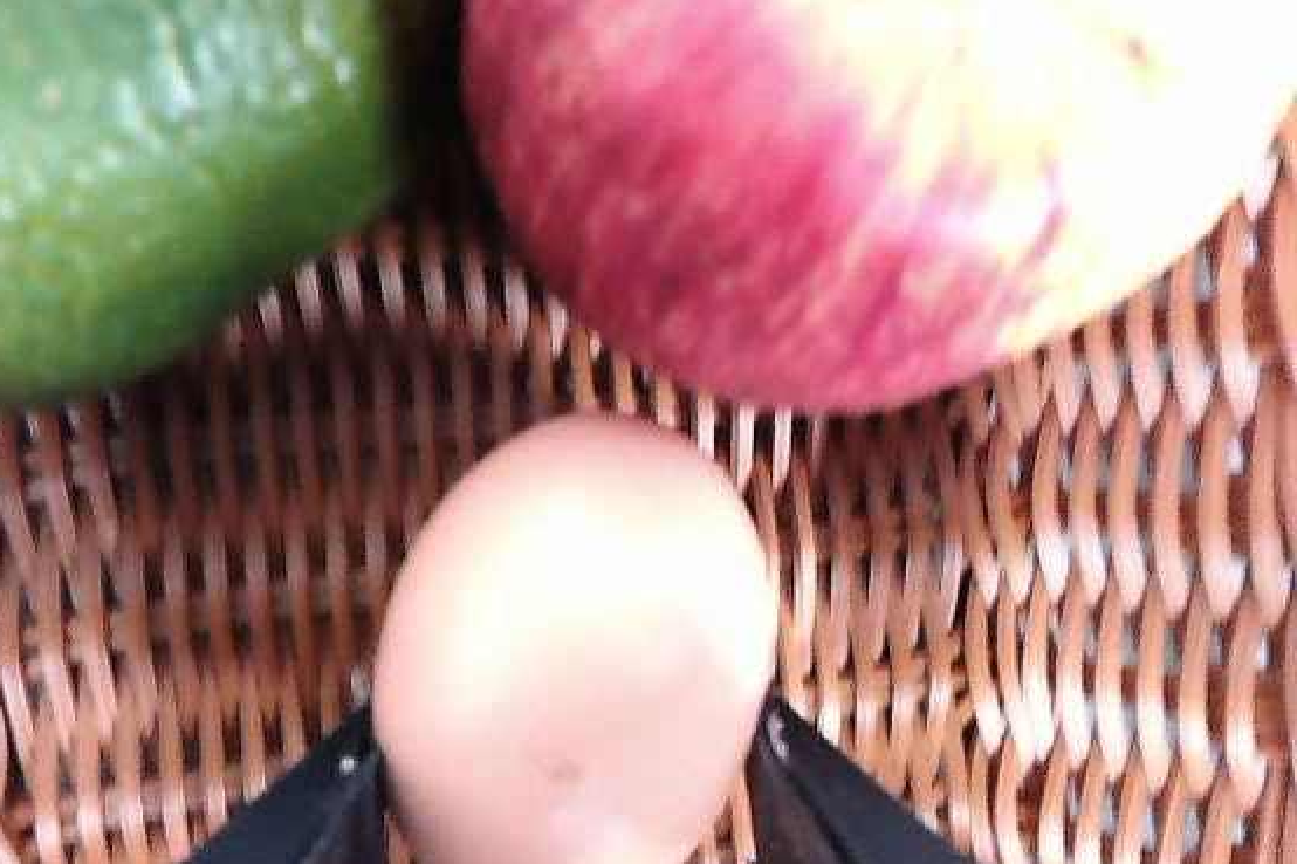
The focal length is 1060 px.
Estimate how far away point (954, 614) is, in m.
0.148
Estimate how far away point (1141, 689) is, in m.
0.126
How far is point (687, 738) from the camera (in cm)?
9.9
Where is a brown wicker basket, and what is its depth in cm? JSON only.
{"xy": [87, 616], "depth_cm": 13.7}
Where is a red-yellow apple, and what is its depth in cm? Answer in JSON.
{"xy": [825, 160], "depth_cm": 7.4}
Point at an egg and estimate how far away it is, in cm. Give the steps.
Position in the image: (572, 682)
Endpoints: (388, 612), (752, 733)
Apparent size = sqrt((752 - 388)**2 + (733 - 612)**2) = 384 px
True size ~ 3.8 cm
Distance from the camera = focal length * true size / apparent size = 1060 * 3.8 / 384 = 10.5 cm
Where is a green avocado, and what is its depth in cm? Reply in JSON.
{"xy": [87, 125], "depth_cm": 8.6}
